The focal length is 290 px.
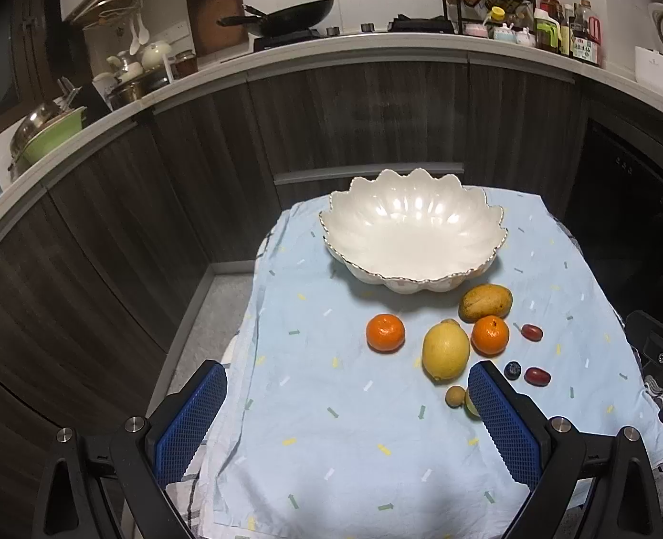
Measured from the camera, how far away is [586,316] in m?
0.296

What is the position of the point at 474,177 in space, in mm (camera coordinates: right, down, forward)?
(438, -289, 797)

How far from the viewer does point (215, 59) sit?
1001 mm

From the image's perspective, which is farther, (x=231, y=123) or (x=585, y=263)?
(x=231, y=123)

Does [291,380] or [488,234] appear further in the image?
[488,234]

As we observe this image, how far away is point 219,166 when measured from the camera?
85.2 centimetres

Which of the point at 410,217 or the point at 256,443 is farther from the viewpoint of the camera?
the point at 410,217

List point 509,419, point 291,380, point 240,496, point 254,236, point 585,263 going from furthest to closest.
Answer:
point 254,236 > point 585,263 > point 291,380 > point 240,496 > point 509,419

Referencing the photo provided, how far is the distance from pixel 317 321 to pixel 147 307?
687 millimetres

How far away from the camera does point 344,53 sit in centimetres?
59.3

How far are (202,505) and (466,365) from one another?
337 mm

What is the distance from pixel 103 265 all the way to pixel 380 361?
732 millimetres

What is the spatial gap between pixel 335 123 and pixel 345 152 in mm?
93

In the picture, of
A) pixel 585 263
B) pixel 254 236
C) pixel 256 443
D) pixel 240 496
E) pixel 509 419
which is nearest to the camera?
pixel 509 419

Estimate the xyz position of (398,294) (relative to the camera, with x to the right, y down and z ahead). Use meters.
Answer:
(0.092, 0.035, 0.397)

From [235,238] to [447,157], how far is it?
2.599ft

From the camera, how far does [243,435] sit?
0.277 m

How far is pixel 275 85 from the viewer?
26.29 inches

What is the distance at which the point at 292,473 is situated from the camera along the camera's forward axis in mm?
242

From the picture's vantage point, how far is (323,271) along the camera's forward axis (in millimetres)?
448

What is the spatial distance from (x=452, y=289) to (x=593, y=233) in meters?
0.686

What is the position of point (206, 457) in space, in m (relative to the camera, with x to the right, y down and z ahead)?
(-0.141, 0.204, 0.253)

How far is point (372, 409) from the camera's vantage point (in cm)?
28.5
